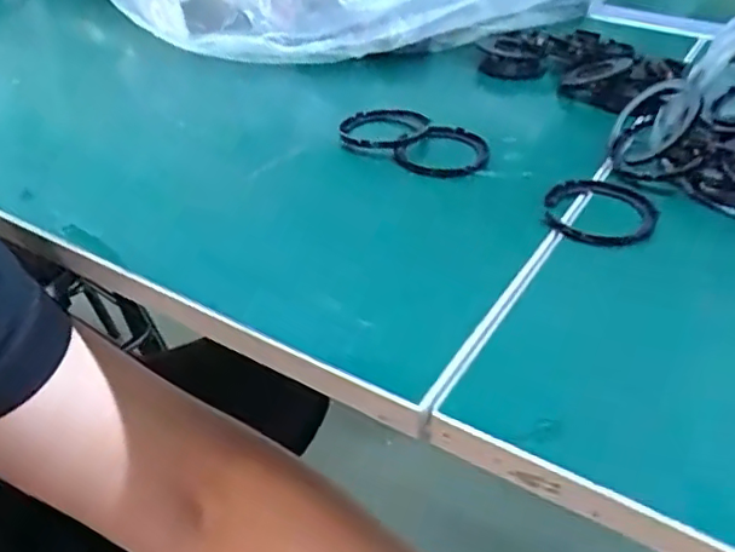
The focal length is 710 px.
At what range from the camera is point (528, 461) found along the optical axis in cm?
21.9

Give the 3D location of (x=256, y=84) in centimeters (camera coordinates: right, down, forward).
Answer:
(-7.9, -13.6, 50.0)

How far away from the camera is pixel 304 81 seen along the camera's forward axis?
1.643 ft

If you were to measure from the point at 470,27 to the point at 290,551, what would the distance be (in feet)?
1.251

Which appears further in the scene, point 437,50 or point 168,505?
point 437,50

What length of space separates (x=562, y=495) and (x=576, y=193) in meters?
0.181

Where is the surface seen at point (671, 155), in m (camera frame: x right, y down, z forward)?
(0.160, -0.063, 0.371)

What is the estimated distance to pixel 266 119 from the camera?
1.703 feet

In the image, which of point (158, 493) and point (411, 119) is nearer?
point (158, 493)

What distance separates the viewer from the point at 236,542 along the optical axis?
1.108 ft

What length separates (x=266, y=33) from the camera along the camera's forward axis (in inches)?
18.69

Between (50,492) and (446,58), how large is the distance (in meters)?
0.380

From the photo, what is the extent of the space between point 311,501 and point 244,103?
292 millimetres

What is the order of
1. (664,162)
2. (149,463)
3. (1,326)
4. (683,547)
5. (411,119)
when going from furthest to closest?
1. (411,119)
2. (664,162)
3. (149,463)
4. (1,326)
5. (683,547)

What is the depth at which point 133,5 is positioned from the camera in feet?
1.598

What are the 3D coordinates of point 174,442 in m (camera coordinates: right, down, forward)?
(-0.090, 0.078, 0.330)

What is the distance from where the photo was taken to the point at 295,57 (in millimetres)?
489

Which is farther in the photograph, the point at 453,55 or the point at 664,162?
the point at 453,55

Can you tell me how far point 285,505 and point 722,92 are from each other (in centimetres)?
34.1

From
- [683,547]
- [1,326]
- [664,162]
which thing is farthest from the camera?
[664,162]

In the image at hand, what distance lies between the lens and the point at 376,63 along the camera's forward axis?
54.1 centimetres

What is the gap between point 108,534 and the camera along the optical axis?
1.117ft
